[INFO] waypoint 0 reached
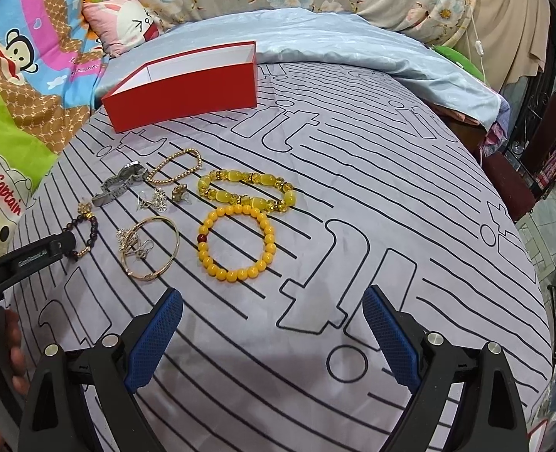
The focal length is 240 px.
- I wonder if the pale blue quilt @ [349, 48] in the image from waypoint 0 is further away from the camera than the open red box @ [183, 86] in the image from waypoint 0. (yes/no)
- Yes
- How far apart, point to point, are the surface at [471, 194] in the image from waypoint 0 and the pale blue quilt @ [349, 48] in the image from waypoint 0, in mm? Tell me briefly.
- roughly 458 mm
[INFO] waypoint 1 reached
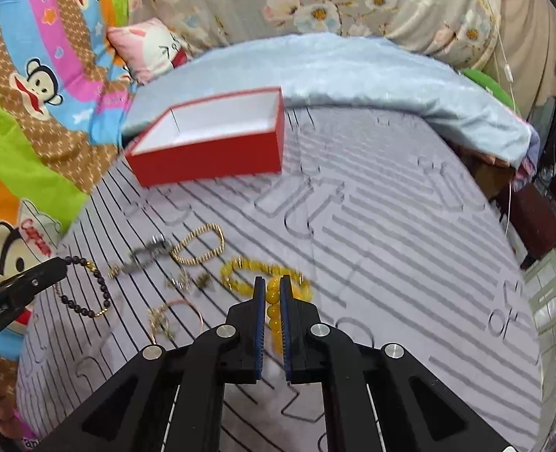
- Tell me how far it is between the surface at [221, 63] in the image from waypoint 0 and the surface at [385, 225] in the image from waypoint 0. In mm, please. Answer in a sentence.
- They're about 417 mm apart.
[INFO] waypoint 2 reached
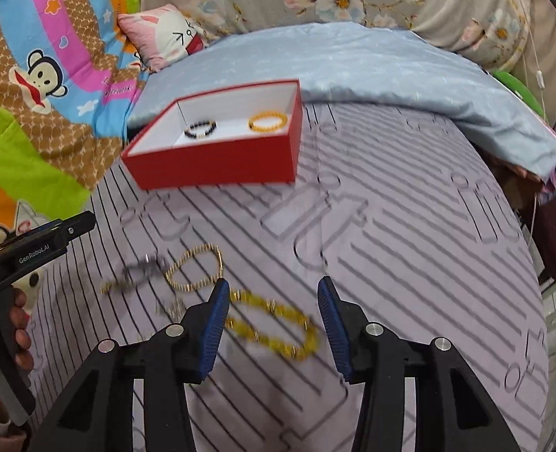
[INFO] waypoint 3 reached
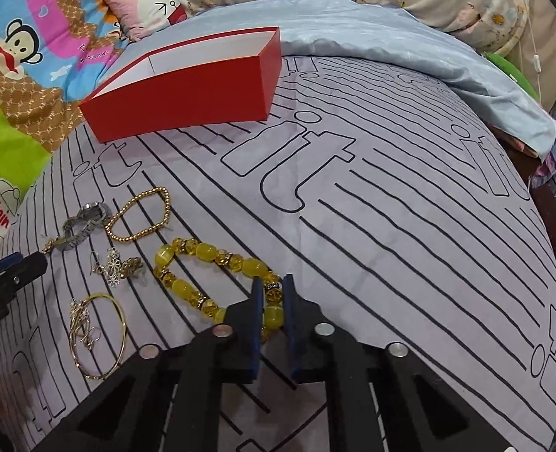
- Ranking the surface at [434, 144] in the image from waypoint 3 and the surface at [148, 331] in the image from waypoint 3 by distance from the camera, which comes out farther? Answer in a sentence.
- The surface at [434, 144] in the image from waypoint 3 is the farther one.
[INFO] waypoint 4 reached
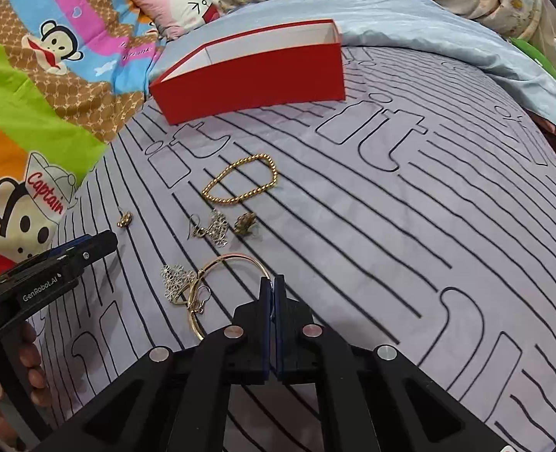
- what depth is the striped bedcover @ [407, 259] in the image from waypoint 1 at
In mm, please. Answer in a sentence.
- The depth is 210 mm.
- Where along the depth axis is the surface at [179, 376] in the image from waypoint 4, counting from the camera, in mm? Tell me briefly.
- 60 mm or so.
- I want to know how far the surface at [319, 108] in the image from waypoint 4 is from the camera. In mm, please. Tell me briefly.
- About 217 mm.
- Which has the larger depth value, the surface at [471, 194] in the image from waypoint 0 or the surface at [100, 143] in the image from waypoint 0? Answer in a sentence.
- The surface at [100, 143] in the image from waypoint 0 is the farther one.
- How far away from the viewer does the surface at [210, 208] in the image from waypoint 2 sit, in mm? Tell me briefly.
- About 265 mm from the camera.
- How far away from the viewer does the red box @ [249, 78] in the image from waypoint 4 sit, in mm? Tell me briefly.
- 212 mm.
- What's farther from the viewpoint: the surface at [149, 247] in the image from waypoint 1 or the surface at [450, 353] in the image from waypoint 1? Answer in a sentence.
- The surface at [149, 247] in the image from waypoint 1 is deeper.
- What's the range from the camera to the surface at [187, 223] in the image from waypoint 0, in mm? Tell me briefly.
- Around 189 mm.
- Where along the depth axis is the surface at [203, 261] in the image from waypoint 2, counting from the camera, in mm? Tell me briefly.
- About 224 mm.
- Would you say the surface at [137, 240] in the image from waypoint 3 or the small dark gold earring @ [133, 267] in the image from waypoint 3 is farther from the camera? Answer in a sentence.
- The surface at [137, 240] in the image from waypoint 3, it's more distant.
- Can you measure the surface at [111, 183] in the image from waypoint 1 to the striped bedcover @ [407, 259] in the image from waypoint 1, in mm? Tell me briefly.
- About 476 mm apart.
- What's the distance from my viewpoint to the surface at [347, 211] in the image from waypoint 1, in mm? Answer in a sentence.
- The depth is 258 mm.
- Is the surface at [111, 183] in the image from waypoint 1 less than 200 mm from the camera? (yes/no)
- No
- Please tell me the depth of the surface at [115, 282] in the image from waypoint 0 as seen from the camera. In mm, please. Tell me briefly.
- Maybe 156 mm.
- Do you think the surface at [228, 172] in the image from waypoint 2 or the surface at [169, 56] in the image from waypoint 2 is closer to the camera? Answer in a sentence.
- The surface at [228, 172] in the image from waypoint 2 is the nearer one.
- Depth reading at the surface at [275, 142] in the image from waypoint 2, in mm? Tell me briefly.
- 226 mm, roughly.
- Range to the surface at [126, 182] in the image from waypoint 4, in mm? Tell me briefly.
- Roughly 229 mm from the viewpoint.
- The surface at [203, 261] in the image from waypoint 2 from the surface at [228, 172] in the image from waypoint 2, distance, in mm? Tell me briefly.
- Best guess: 106 mm.
